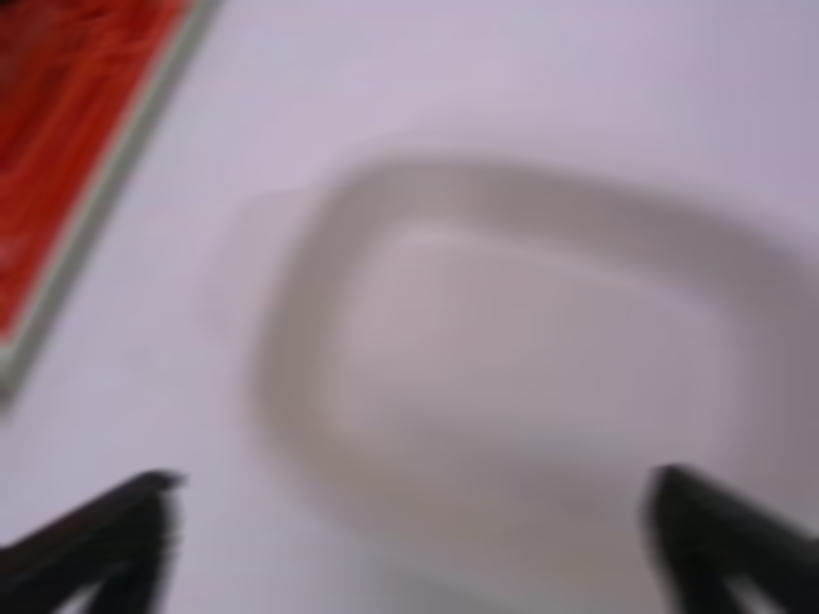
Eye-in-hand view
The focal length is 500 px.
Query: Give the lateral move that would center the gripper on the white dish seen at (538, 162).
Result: Looks like 1.8 inches to the right.
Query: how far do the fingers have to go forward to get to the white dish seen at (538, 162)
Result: 4.8 inches along the approach axis.
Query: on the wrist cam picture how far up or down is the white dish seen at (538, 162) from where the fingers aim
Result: Move 1.7 inches up.
